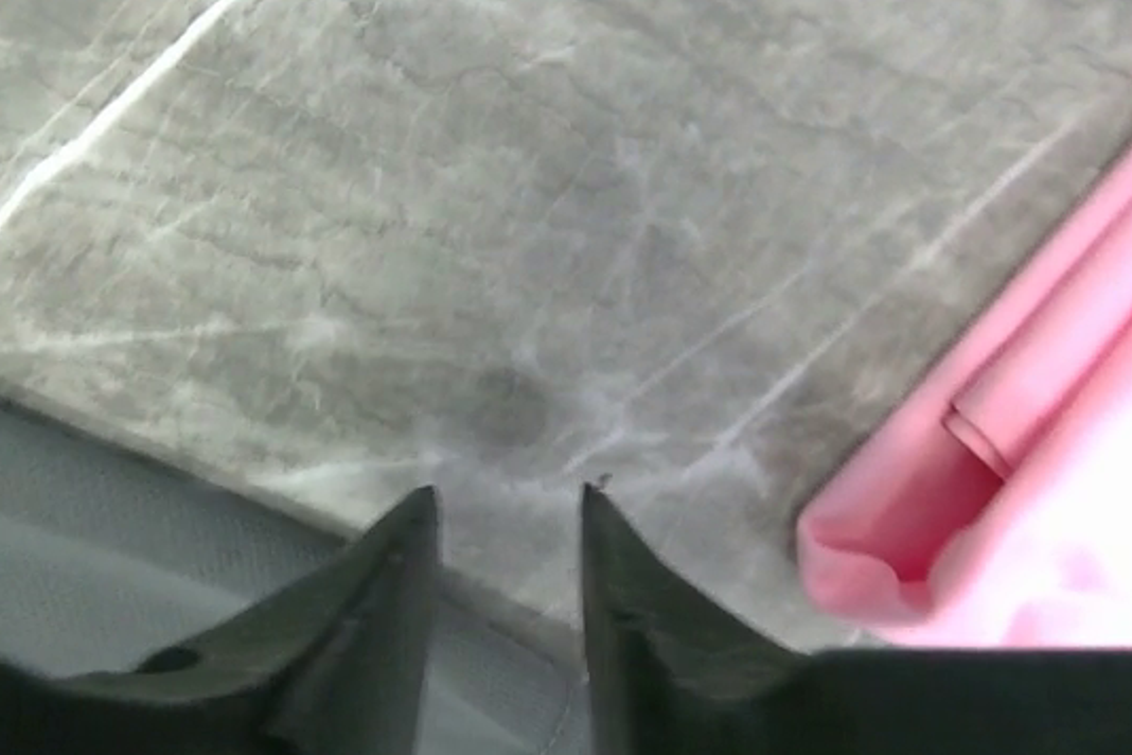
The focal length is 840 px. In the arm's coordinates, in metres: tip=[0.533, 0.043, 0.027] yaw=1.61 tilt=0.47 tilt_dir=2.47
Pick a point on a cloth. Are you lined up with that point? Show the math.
Cloth: at (1016, 510)
Spot straight below the gripper: (490, 476)
Gap right in the picture ≈ 0.097 m
Gap up in the picture ≈ -0.009 m
Picture right, in the arm's axes = (cos(yaw), sin(yaw)) = (cos(1.61), sin(1.61)) = (-0.039, 0.999)
Picture up, in the arm's axes = (-sin(yaw), cos(yaw)) = (-0.999, -0.039)
Move = gap right × picture right + gap up × picture up = 0.097 × (-0.039, 0.999) + (-0.009) × (-0.999, -0.039) = (0.005, 0.097) m
Goal = tip + move = (0.533, 0.043) + (0.005, 0.097) = (0.538, 0.140) m
Length of the move = √(0.005² + 0.097²) = 0.097 m
Lined up (within 0.02 m)? 0.097 ≥ 0.02, so no
